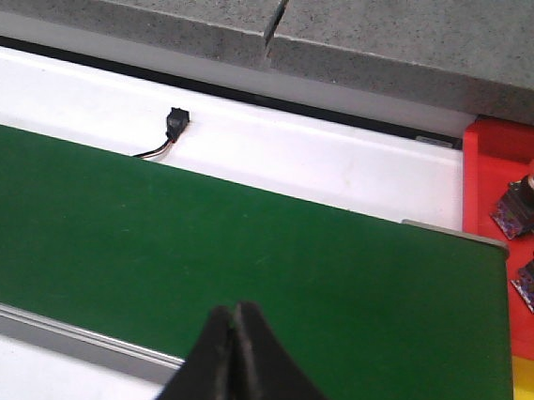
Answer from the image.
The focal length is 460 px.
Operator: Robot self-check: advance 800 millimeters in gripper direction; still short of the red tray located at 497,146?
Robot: No
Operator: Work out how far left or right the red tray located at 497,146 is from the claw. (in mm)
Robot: Right 268 millimeters
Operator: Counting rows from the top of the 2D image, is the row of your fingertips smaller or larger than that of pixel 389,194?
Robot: Larger
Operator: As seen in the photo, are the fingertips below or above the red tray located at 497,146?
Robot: Below
